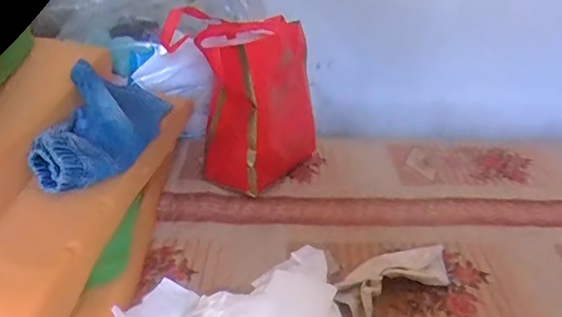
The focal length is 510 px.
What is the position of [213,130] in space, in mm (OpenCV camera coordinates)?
(-148, -61, 1109)

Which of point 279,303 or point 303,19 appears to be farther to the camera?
point 303,19

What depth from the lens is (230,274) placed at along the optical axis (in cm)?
85.0

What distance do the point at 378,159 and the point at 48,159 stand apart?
714mm

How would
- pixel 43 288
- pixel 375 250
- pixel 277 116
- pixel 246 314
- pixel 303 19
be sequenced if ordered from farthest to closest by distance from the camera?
pixel 303 19, pixel 277 116, pixel 375 250, pixel 246 314, pixel 43 288

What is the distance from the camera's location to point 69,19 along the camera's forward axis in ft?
3.75

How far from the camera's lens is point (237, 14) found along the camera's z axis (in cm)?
126.2

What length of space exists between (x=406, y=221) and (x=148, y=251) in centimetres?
50.2

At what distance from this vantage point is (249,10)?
127.0cm

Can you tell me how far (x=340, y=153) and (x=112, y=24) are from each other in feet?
1.98

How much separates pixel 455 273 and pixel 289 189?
390 millimetres

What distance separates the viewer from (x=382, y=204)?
101.9 cm

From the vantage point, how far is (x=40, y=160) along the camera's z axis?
0.69 m

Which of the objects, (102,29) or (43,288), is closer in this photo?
(43,288)

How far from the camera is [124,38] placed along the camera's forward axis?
1.13 metres

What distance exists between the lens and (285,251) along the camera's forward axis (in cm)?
88.9

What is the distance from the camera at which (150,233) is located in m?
0.90

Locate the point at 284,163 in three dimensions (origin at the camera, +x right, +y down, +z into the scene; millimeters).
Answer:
(8, 10, 1118)

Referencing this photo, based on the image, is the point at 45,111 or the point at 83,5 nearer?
the point at 45,111

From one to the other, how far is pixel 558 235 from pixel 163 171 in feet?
2.64

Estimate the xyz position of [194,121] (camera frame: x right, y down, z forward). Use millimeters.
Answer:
(-207, -88, 1215)

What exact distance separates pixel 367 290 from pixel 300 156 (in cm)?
46.1

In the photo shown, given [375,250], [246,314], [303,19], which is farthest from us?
[303,19]
